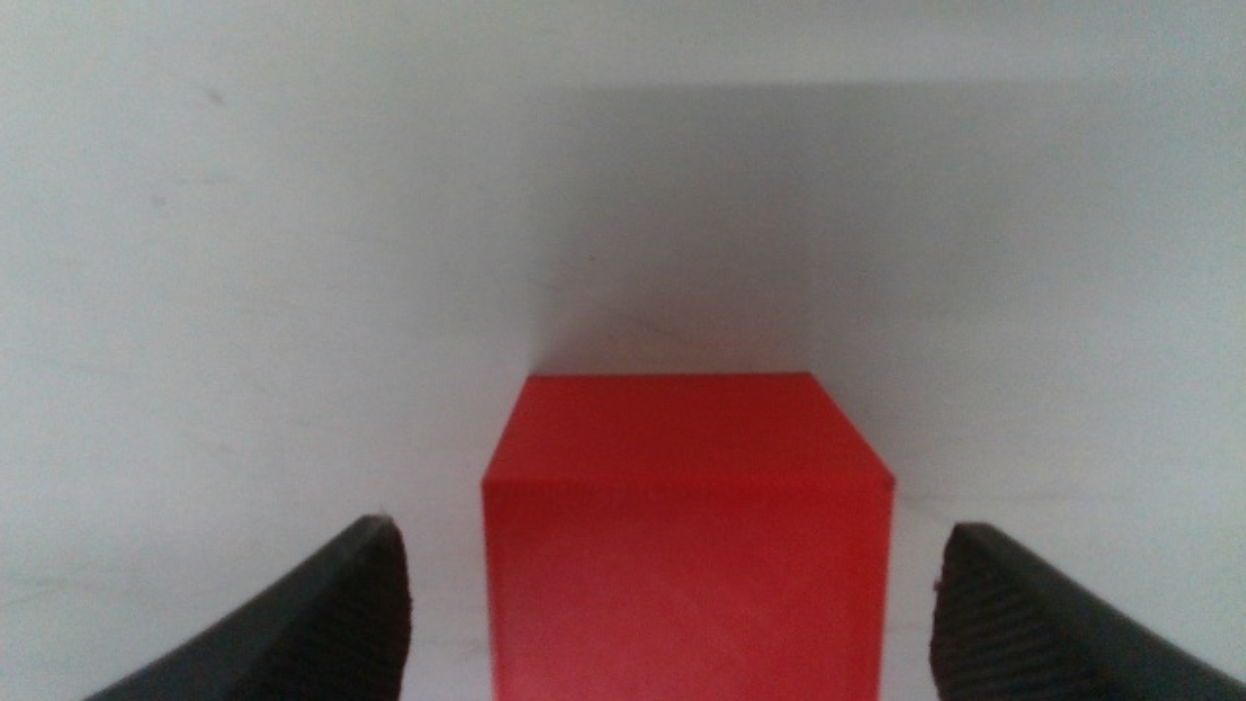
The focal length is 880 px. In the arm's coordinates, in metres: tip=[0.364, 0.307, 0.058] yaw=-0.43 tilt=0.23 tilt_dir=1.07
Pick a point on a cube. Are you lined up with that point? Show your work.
Cube: at (682, 530)
Spot straight below the gripper: (664, 592)
Offset right in the image ~ 0.000 m
Offset up in the image ~ 0.013 m
Image right, in the arm's axes = (cos(yaw), sin(yaw)) = (cos(-0.43), sin(-0.43)) = (0.909, -0.417)
Image up, in the arm's axes = (-sin(yaw), cos(yaw)) = (0.417, 0.909)
Move = offset right * image right + offset up * image up = 0.000 * (0.909, -0.417) + 0.013 * (0.417, 0.909) = (0.005, 0.012) m
New position = tip + move = (0.364, 0.307) + (0.005, 0.012) = (0.369, 0.319) m
Distance to move = sqrt(0.005**2 + 0.012**2) = 0.013 m
Lined up (within 0.02 m)? 0.013 < 0.02, so yes
